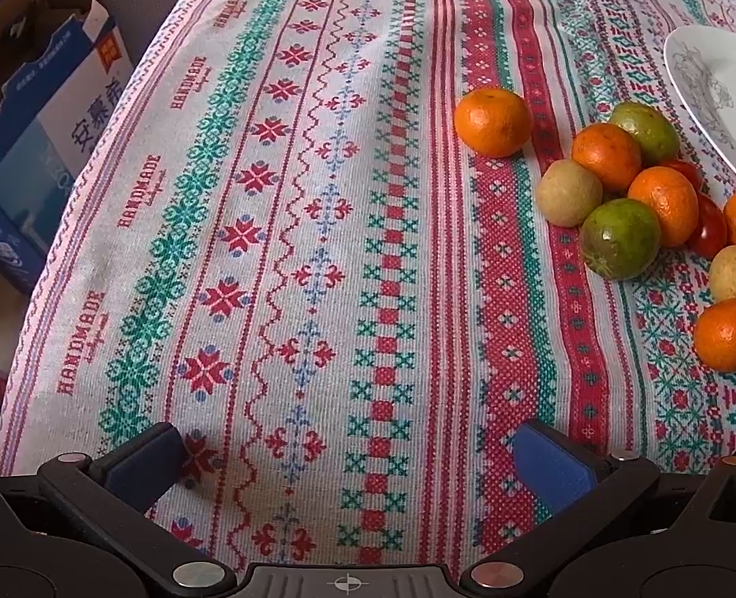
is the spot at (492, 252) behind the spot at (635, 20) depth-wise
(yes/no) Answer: no
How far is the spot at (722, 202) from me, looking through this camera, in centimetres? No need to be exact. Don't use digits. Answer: twenty centimetres
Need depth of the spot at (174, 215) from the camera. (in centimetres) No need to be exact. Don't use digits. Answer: nineteen centimetres
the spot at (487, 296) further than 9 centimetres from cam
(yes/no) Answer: yes
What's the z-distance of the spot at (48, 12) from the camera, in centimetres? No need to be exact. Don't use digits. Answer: forty-one centimetres
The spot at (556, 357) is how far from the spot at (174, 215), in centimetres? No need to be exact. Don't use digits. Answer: fifteen centimetres
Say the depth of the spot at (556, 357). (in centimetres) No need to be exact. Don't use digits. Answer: sixteen centimetres
